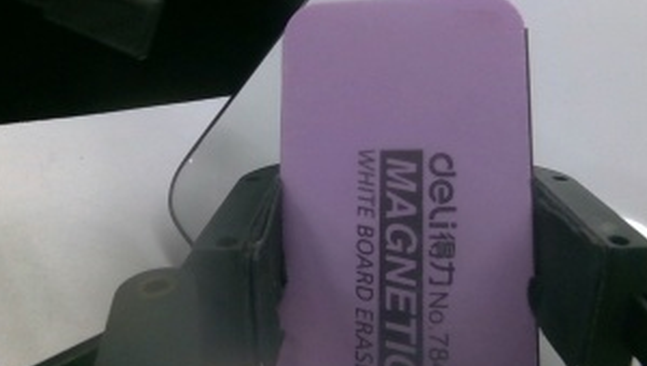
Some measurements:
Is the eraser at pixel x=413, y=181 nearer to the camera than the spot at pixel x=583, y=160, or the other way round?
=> the eraser at pixel x=413, y=181
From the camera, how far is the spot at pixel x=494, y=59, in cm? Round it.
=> roughly 8 cm
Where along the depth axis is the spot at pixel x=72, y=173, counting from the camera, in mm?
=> roughly 367 mm
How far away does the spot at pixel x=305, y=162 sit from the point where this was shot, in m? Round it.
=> roughly 0.09 m
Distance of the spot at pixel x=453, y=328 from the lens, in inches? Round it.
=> roughly 3 in
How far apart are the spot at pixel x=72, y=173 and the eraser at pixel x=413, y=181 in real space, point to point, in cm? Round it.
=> roughly 35 cm
